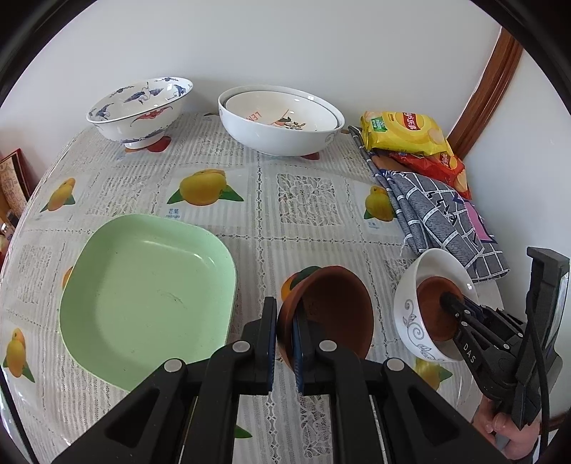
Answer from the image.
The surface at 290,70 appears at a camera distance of 0.32 meters.
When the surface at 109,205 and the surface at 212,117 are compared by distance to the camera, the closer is the surface at 109,205.
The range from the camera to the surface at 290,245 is 0.23 meters.
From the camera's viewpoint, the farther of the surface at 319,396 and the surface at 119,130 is the surface at 119,130.
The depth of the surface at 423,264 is 0.19 meters.
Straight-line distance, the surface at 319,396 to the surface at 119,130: 0.38 meters.
